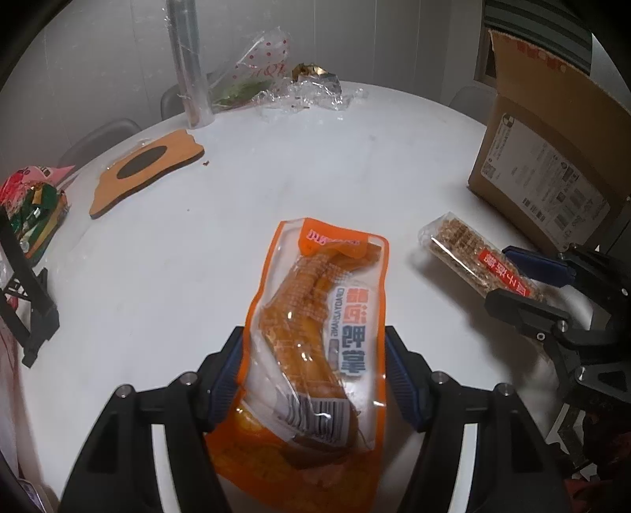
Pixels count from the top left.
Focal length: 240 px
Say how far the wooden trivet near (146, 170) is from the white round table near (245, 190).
The distance of the wooden trivet near (146, 170) from the white round table near (245, 190) is about 180 mm.
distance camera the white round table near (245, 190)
The distance from the camera to the white round table near (245, 190) comes out to 214 mm.
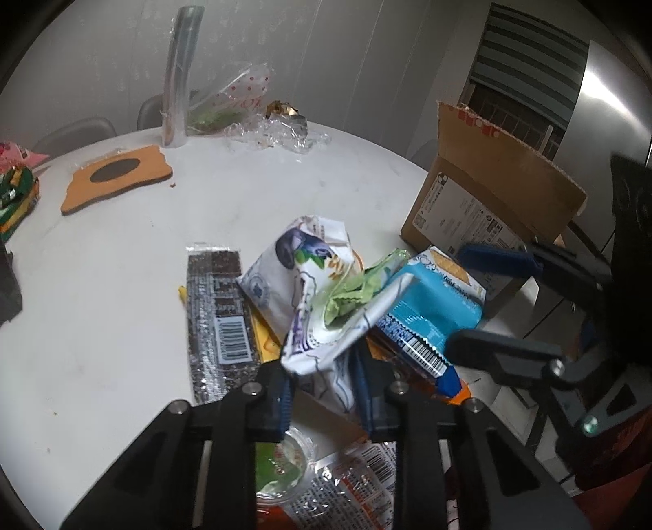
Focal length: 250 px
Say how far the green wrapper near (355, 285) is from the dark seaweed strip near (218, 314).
The distance of the green wrapper near (355, 285) from the dark seaweed strip near (218, 314) is about 83 mm.
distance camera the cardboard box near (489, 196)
The distance from the camera to the cardboard box near (489, 196) comes out to 191 mm.
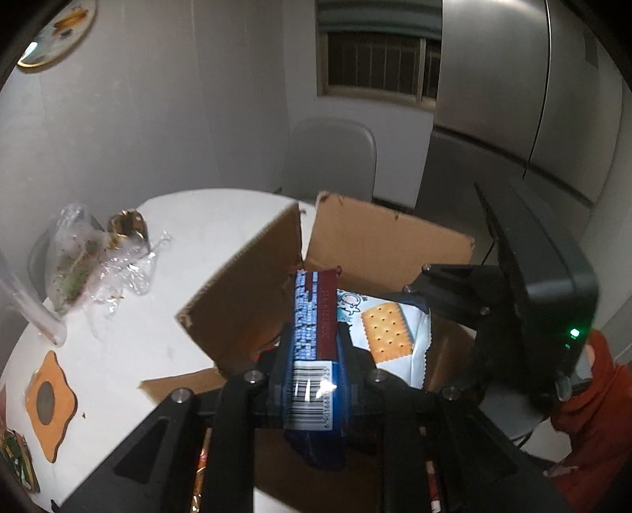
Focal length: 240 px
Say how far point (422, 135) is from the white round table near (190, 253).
The distance of point (422, 135) from the white round table near (190, 253) is about 1640 mm.
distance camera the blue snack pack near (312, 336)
The distance from the camera to the blue snack pack near (312, 336) comes out to 105 mm.
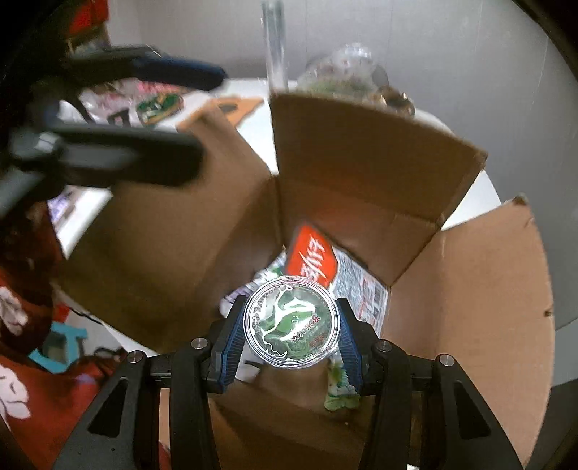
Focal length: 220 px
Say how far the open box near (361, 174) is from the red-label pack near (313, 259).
The distance of the open box near (361, 174) from the red-label pack near (313, 259) is about 73 mm.
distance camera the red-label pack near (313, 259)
The distance from the camera to the red-label pack near (313, 259) comes out to 169 mm.
